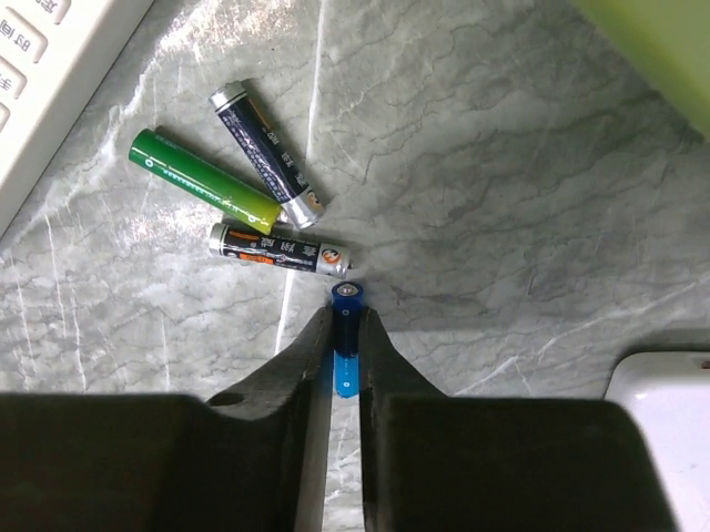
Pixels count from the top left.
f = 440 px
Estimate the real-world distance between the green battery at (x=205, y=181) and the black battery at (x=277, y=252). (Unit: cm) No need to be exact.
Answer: They're about 3 centimeters apart.
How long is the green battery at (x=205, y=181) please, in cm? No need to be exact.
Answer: Somewhere around 4 centimeters.
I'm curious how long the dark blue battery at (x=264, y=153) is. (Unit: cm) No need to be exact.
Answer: Approximately 4 centimeters.
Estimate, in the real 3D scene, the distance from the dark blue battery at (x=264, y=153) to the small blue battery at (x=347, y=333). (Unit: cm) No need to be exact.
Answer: About 6 centimeters, straight-line.
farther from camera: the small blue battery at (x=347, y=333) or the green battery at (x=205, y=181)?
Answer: The small blue battery is further.
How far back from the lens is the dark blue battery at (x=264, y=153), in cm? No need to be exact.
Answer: Maybe 12 centimeters.
